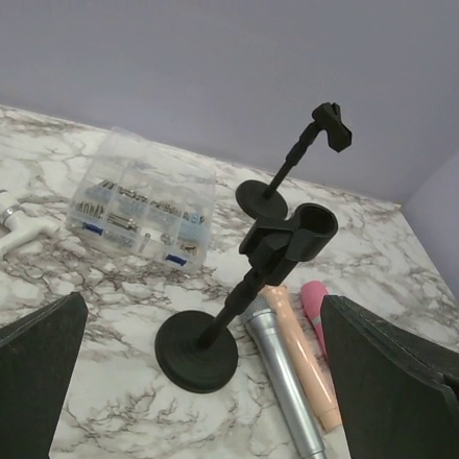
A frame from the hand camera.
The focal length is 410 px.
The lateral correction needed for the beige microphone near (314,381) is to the right.
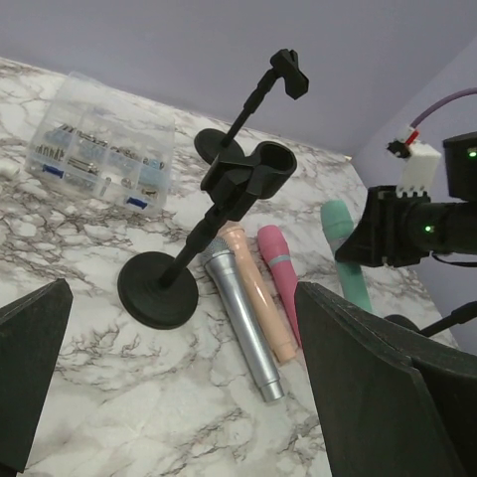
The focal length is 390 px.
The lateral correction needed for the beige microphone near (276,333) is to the right.
